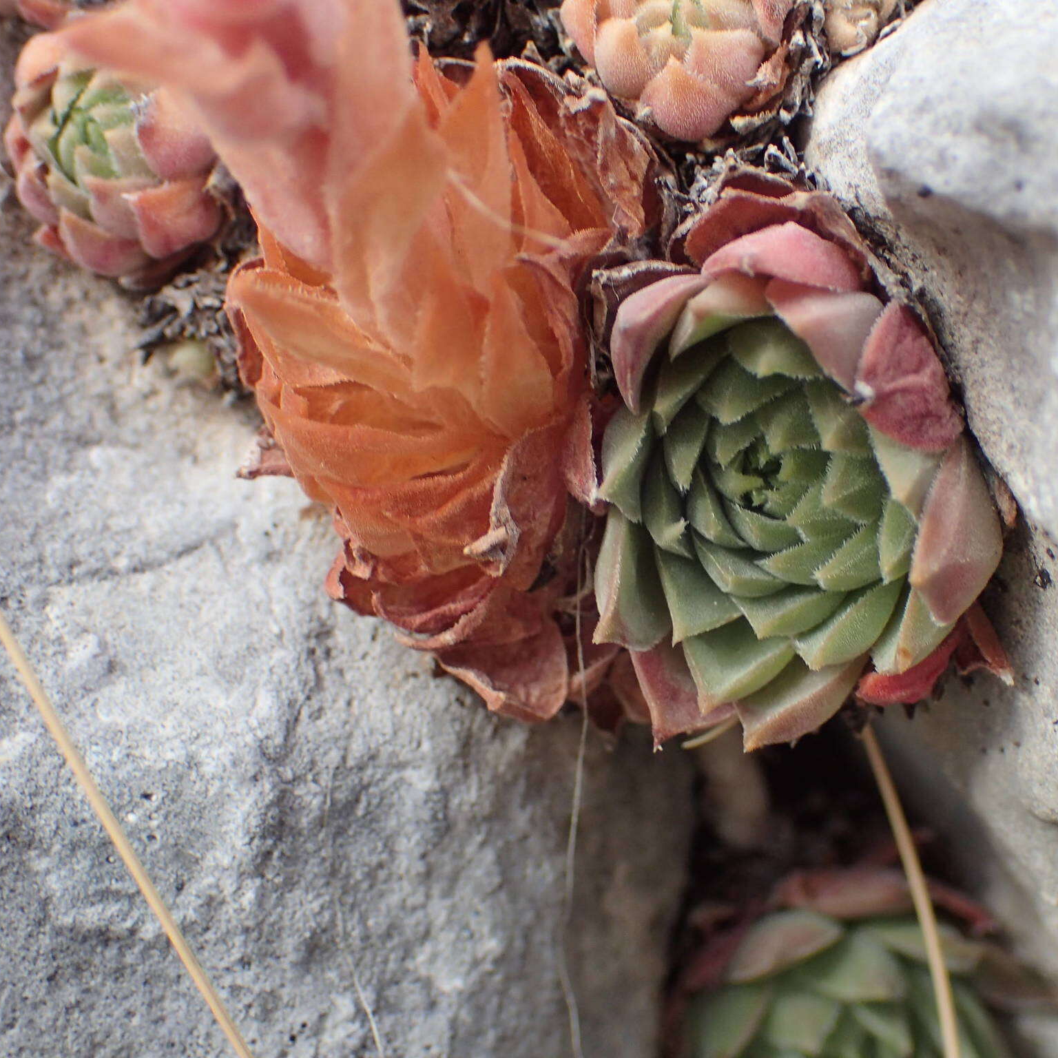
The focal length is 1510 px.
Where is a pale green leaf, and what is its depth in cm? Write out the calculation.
Position in the image: (628, 587)
Endpoints: (617, 508), (636, 649)
Size in the image = sqrt((636 - 617)^2 + (649 - 508)^2) = 142 px
Physical size: about 1.1 cm
Distance = focal length * physical size / size in the image = 1510 * 1.1 / 142 = 11.7 cm
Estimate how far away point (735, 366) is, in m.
0.109
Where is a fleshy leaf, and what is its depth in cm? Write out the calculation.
Position in the image: (954, 538)
Endpoints: (946, 623), (965, 442)
Size in the image = sqrt((965 - 946)^2 + (623 - 442)^2) = 182 px
Physical size: about 1.3 cm
Distance = focal length * physical size / size in the image = 1510 * 1.3 / 182 = 10.8 cm
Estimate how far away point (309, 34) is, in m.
0.090
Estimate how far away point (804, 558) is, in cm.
11.1
